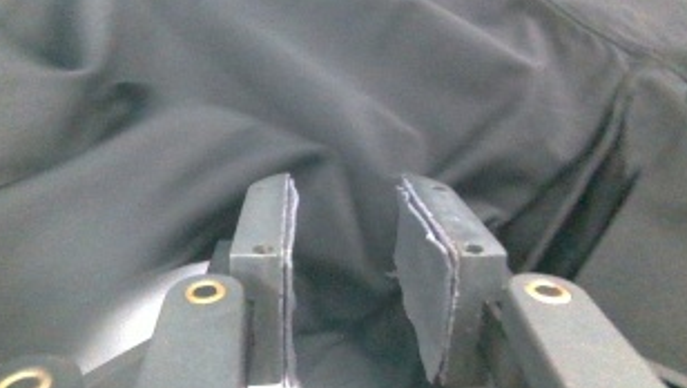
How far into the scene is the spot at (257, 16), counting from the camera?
I'd say 17.2 cm.
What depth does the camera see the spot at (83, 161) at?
Close to 13.4 cm.
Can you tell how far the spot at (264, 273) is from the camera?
I'd say 7.3 cm.
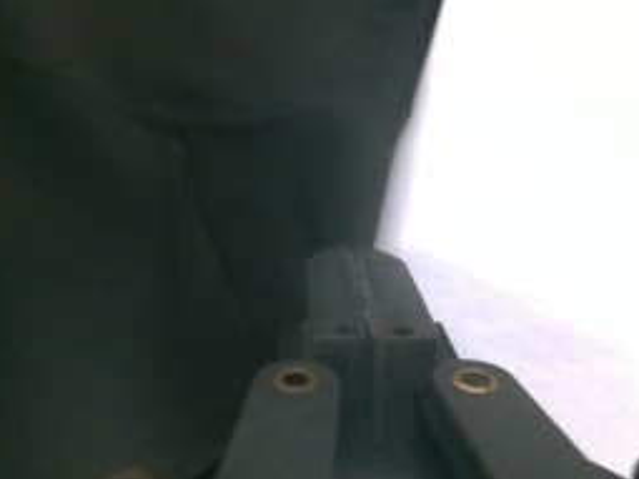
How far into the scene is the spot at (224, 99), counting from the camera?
I'd say 15.5 cm.
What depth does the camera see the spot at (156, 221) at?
Close to 14.4 cm.
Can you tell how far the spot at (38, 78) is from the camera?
I'd say 16.6 cm.
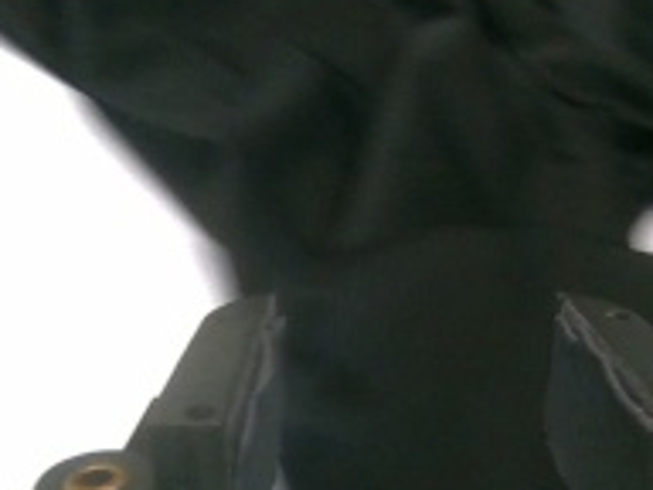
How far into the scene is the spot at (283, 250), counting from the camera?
I'd say 19.3 cm.
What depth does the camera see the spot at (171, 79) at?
Close to 21.5 cm.
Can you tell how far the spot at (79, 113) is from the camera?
I'd say 21.1 cm.
